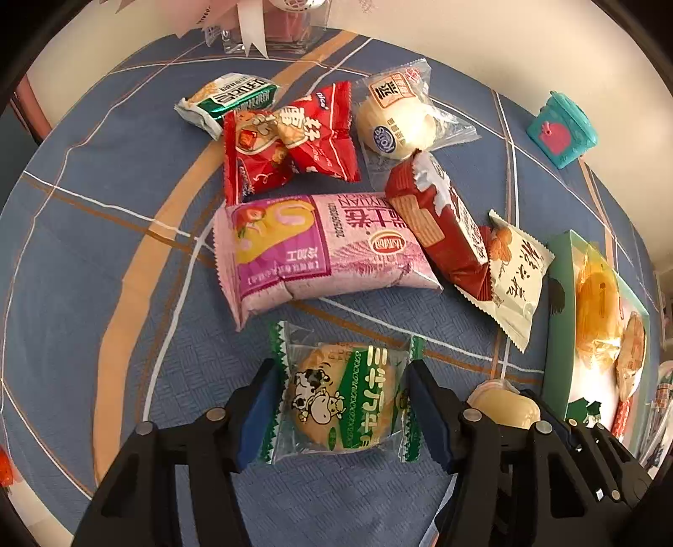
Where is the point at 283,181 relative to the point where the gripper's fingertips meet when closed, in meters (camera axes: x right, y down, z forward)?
(-0.034, -0.102, 0.009)

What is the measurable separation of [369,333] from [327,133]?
113 millimetres

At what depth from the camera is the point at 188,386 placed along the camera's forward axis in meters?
0.111

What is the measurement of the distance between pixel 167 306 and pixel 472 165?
241 millimetres

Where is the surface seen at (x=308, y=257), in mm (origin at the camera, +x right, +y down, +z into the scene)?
(-13, -15, 99)

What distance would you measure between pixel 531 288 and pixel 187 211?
0.741 ft

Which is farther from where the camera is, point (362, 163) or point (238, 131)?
point (362, 163)

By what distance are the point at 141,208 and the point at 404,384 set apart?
0.625ft

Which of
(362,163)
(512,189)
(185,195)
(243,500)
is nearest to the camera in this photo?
(243,500)

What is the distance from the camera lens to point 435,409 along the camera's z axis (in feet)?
0.268

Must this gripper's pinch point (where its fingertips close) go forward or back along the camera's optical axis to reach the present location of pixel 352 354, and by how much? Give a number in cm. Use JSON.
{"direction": "back", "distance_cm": 2.3}

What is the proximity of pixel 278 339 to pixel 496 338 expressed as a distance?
13.4 centimetres

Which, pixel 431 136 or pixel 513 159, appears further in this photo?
pixel 513 159

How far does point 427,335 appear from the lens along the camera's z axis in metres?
0.138

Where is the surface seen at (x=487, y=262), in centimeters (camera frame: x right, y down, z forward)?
(8.2, -1.9, 12.7)

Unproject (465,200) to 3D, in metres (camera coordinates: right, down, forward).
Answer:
(0.091, -0.070, 0.165)

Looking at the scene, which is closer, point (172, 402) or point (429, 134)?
point (172, 402)

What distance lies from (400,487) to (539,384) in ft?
0.412

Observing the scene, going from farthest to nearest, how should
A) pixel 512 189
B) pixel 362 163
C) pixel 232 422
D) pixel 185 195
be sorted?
pixel 512 189, pixel 362 163, pixel 185 195, pixel 232 422

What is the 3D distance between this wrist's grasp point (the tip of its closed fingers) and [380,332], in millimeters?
26

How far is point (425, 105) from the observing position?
0.128m

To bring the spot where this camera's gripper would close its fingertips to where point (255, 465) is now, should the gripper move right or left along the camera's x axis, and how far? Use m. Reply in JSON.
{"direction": "left", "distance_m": 0.043}

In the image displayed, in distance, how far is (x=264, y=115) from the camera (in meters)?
0.117

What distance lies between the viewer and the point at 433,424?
3.15 inches

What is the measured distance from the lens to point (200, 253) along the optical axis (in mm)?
127

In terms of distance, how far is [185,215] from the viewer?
0.131 m

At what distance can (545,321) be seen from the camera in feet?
0.506
